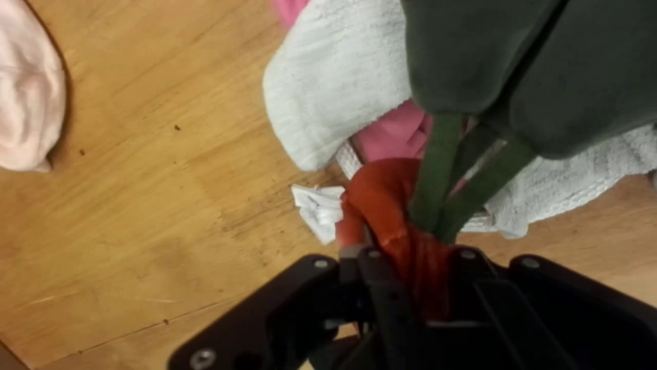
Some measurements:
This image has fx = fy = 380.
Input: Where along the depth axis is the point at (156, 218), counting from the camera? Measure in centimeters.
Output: 31.2
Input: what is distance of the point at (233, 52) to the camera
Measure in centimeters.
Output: 24.3
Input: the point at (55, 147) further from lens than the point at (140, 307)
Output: no
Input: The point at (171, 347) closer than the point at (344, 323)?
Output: no
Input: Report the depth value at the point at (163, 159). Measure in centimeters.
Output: 28.8
